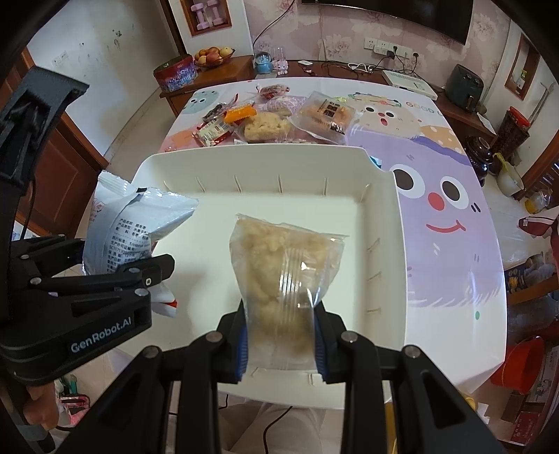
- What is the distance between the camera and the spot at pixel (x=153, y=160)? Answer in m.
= 0.243
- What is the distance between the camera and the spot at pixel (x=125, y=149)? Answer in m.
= 1.489
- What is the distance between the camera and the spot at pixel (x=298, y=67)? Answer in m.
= 1.022
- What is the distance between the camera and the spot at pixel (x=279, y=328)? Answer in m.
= 0.099
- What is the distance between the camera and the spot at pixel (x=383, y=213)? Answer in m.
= 0.206
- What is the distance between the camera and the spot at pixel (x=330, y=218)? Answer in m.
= 0.269
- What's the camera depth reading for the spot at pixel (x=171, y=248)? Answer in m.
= 0.276
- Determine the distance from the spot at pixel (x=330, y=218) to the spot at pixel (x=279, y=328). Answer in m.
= 0.195
